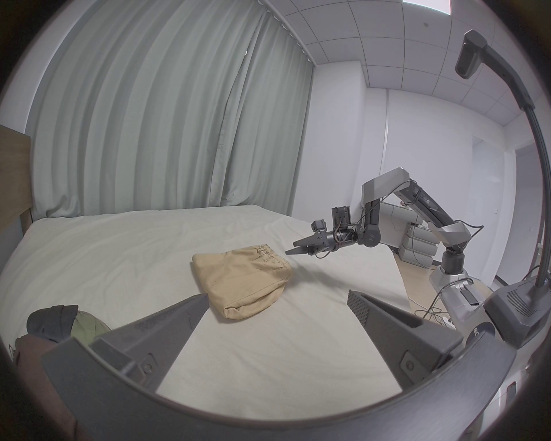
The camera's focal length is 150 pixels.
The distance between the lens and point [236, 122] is 118.3 cm.
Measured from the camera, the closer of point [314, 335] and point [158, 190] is point [314, 335].
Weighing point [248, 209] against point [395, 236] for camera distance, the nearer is point [248, 209].
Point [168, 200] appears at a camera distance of 97.7 cm.
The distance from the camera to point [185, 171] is 102.3 cm.
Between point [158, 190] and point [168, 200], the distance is 11.3 cm.
